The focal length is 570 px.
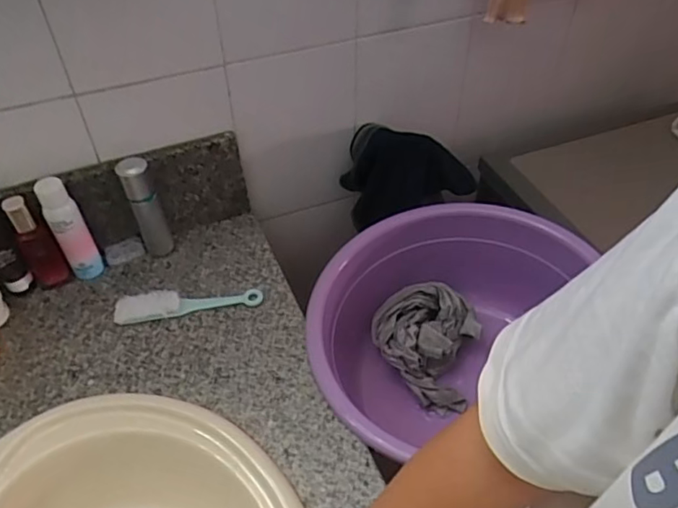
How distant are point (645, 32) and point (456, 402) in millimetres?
766

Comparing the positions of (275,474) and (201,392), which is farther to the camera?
(201,392)

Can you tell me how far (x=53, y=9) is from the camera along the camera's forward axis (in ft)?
2.23

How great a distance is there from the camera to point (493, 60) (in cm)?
98.5

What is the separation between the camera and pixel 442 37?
0.89 metres

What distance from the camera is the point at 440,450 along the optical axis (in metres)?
0.41

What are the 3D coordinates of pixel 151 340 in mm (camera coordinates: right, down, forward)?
(-260, 119, 786)

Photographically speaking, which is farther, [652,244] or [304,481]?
[304,481]

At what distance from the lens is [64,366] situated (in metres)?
0.76

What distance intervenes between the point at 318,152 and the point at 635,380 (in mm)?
741

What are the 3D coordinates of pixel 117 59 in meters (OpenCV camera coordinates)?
(-0.295, -0.259, 0.756)

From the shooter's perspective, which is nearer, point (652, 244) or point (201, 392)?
point (652, 244)

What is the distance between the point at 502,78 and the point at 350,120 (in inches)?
11.75

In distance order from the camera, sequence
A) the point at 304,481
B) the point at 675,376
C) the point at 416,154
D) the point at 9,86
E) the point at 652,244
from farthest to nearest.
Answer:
the point at 416,154 → the point at 9,86 → the point at 304,481 → the point at 652,244 → the point at 675,376

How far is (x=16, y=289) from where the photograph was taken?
84.6 centimetres

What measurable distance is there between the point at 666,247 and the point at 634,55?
3.229 feet

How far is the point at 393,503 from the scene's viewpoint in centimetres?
43.8

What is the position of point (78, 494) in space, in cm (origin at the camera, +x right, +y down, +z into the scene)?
(-31.0, 28.7, 67.6)

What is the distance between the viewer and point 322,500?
63.1 cm

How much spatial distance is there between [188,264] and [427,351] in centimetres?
38.9

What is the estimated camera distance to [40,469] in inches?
25.85

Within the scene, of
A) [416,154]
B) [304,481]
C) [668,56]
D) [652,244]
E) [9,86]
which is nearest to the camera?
[652,244]

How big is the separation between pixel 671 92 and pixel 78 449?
4.129 feet
